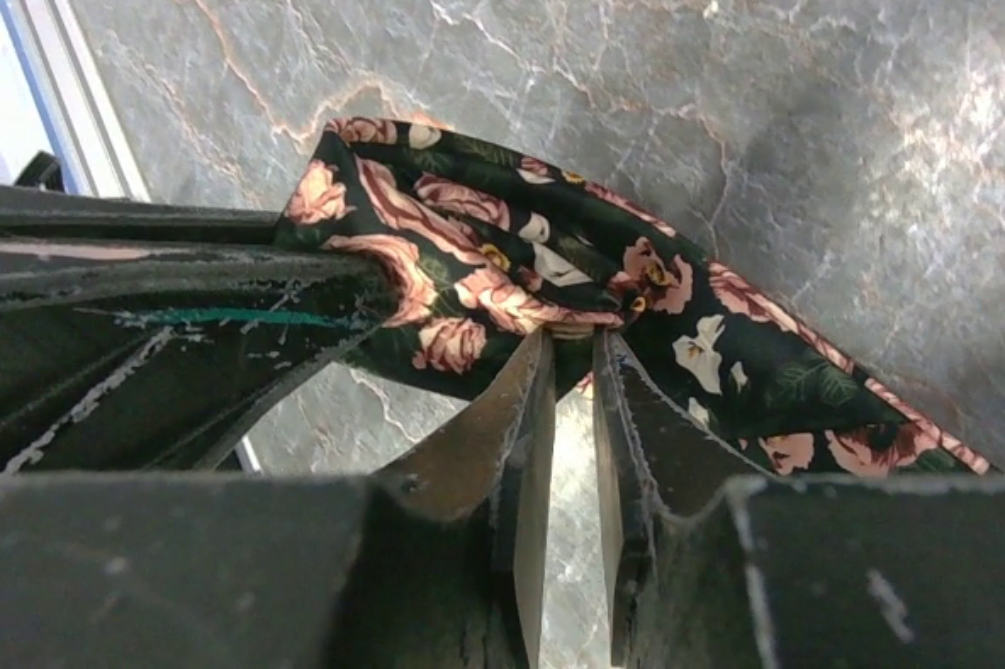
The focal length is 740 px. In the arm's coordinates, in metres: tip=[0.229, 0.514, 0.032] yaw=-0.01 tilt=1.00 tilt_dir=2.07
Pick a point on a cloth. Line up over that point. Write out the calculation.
Cloth: pixel (516, 252)
Going straight down, the gripper lands at: (572, 346)
Error right in the picture ≈ -0.002 m
Error up in the picture ≈ 0.019 m
Picture right, in the arm's axes = (cos(yaw), sin(yaw)) = (cos(-0.01), sin(-0.01)) = (1.000, -0.010)
Picture up, in the arm's axes = (-sin(yaw), cos(yaw)) = (0.010, 1.000)
Move = error right × picture right + error up × picture up = -0.002 × (1.000, -0.010) + 0.019 × (0.010, 1.000) = (-0.002, 0.019) m
Target = tip + move = (0.229, 0.514) + (-0.002, 0.019) = (0.227, 0.533) m
Distance to move = √((-0.002)² + 0.019²) = 0.019 m
Lined up before moving (within 0.02 m)? 0.019 < 0.02, so yes
